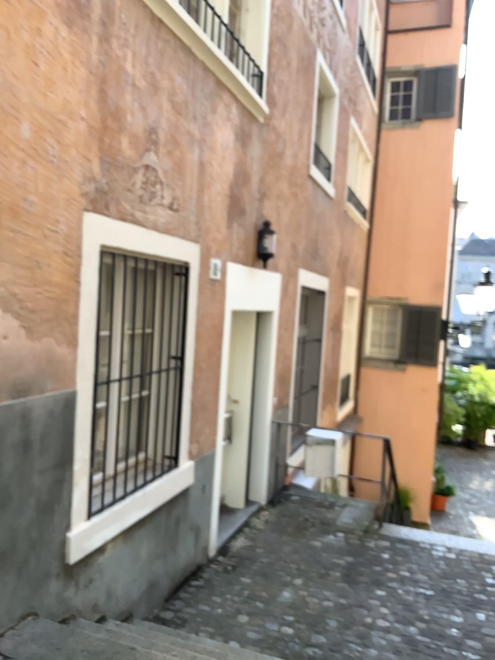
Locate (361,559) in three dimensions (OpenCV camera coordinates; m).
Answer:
(0.94, 1.93, 4.64)

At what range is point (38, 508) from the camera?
8.26 feet

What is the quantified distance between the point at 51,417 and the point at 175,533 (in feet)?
5.74

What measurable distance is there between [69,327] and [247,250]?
2443 millimetres

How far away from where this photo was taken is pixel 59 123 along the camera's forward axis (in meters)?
2.48

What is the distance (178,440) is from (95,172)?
1.97 meters

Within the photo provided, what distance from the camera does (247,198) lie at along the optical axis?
478cm

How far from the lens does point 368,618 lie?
3.79 meters

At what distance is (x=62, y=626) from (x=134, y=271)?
207 centimetres

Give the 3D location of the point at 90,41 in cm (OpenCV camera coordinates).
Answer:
(-75, -136, 264)

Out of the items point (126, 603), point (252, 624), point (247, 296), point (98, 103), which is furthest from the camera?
point (247, 296)

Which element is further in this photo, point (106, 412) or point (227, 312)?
point (227, 312)

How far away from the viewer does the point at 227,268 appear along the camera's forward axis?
4.56m

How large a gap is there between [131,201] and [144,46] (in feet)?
2.85

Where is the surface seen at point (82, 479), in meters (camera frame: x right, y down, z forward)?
(-0.84, 0.77, 2.82)

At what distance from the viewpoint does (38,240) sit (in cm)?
241

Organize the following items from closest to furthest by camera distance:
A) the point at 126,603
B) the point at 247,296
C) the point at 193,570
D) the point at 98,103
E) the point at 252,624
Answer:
the point at 98,103 → the point at 126,603 → the point at 252,624 → the point at 193,570 → the point at 247,296

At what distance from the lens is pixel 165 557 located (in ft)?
12.5

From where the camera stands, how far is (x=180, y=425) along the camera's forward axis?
3.92 m

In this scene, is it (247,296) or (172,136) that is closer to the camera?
(172,136)

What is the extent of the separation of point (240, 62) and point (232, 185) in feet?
3.30

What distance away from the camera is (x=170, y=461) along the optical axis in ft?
12.9
